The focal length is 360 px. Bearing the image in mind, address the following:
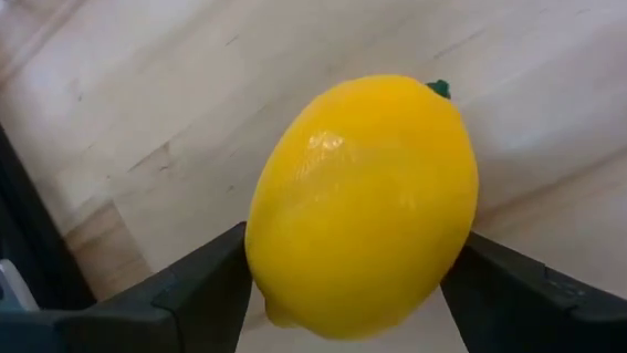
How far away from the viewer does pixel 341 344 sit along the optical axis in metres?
0.128

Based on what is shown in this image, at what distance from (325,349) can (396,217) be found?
7.8 cm

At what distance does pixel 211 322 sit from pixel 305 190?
0.109 feet

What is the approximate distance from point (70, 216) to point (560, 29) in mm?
189

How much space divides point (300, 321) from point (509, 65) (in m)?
0.091

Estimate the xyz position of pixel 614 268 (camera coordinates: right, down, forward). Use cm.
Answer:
(8.7, 2.7, 10.3)

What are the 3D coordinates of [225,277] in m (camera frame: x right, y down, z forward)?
(-0.020, 0.022, 0.079)

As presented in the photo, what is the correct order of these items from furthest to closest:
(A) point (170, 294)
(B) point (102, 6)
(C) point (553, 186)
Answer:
(B) point (102, 6)
(C) point (553, 186)
(A) point (170, 294)

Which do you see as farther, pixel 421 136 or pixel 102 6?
pixel 102 6

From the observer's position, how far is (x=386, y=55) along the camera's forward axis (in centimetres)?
11.1

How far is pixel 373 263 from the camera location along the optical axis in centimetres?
7.6

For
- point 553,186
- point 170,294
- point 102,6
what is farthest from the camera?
point 102,6

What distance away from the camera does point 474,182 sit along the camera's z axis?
84 mm

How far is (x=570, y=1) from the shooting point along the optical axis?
3.81 inches

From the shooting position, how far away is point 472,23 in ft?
0.340

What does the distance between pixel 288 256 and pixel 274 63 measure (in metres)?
0.070

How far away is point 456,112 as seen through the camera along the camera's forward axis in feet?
0.282

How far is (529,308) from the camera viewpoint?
0.066 m

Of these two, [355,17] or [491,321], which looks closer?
[491,321]

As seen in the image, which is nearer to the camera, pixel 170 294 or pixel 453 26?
pixel 170 294

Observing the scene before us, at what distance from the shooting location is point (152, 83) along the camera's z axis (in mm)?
133

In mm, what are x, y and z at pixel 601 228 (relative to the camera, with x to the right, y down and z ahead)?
(83, 15, 103)

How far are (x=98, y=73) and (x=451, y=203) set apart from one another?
13.7 cm
